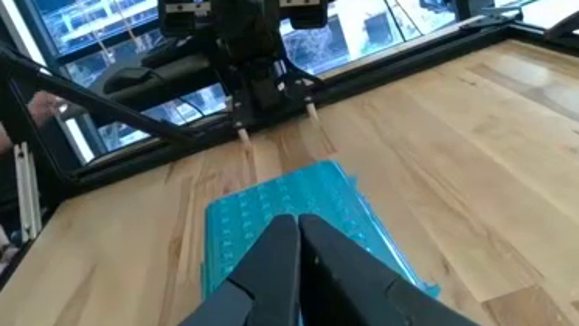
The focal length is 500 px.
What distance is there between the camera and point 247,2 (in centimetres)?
53.0

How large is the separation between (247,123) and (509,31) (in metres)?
0.42

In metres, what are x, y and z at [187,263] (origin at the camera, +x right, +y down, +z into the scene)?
(-0.101, 0.098, 0.489)

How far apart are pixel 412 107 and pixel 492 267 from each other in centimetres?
34.0

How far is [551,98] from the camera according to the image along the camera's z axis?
1.831 ft

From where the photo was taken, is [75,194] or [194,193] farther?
[75,194]

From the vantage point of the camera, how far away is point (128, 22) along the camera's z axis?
3469mm

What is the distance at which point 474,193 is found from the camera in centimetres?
44.3

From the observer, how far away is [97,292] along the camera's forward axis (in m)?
0.49

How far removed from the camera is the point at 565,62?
0.63 m

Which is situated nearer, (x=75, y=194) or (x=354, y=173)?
(x=354, y=173)

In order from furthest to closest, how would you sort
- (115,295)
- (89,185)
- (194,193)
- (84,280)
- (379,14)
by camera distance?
(379,14) > (89,185) > (194,193) > (84,280) > (115,295)

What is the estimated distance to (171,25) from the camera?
561mm

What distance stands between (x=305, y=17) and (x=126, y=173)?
1.276 feet

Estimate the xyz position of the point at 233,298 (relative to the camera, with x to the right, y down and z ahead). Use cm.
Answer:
(-0.8, 1.8, 6.8)

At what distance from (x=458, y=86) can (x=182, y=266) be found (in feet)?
1.42

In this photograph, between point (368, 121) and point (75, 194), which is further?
point (75, 194)

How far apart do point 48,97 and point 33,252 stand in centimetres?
26.4

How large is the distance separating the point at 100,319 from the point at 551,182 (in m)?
0.40

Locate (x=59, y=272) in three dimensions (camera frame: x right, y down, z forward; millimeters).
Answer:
(-263, 125, 560)

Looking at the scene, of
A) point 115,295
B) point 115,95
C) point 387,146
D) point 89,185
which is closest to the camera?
point 115,295

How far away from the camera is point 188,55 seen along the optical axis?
4.026 ft

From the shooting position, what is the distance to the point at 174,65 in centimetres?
119.0
